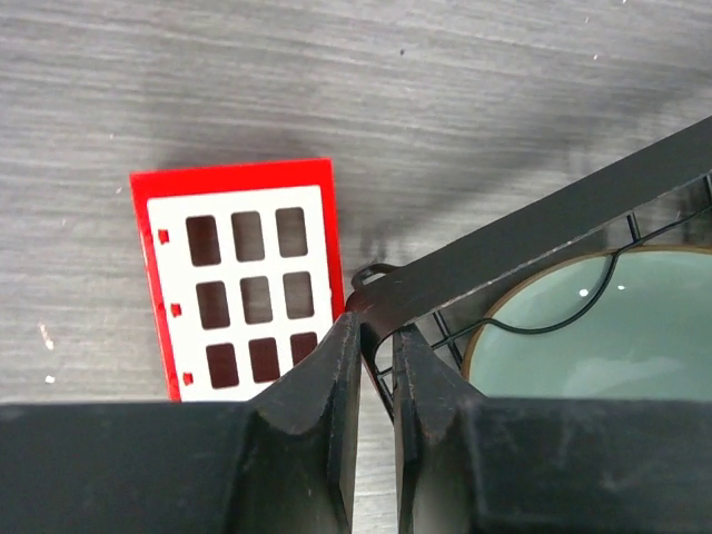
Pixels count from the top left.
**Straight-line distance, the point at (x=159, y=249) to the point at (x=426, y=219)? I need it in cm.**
Around 10.2 centimetres, point to point.

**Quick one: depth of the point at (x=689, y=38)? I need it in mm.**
About 199 millimetres from the camera.

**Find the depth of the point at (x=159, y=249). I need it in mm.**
Depth: 156 millimetres.

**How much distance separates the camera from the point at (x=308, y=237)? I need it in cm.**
The point at (x=308, y=237) sits about 16.1 centimetres away.

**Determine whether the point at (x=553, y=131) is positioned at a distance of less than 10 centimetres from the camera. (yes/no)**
No.

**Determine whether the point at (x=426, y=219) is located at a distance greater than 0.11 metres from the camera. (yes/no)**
Yes.

